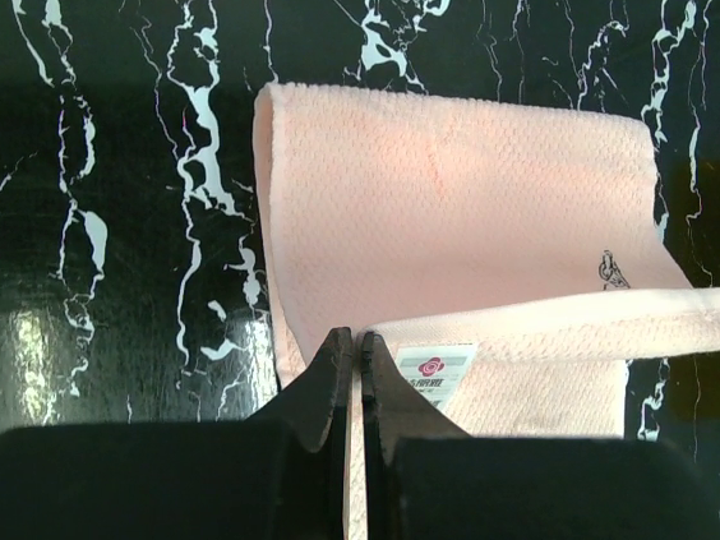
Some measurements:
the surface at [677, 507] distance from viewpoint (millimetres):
30
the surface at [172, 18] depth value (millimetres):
238
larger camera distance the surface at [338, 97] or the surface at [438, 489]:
surface at [338, 97]
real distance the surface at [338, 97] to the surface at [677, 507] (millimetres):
247
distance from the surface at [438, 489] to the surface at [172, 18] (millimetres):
263
